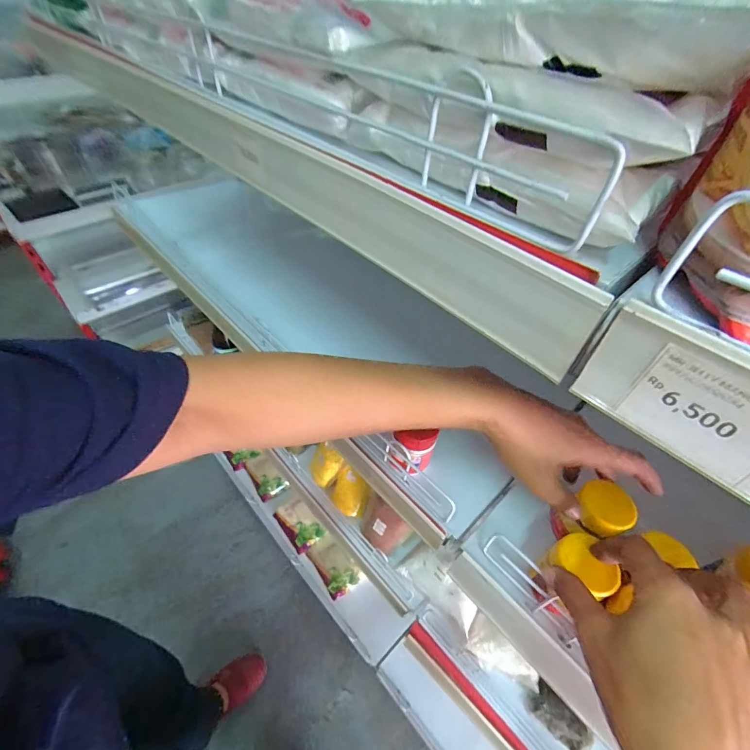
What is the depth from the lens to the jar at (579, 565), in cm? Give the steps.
Opposite edges: (556, 542), (620, 587)
Actual span across the view ≈ 6.2 cm
Span in the image = √((620 − 556)² + (587 − 542)²) = 78 px
Focal length ≈ 370 px
Depth = focal length × actual span ÷ span in the image = 370 × 6.2 ÷ 78 = 29.4 cm
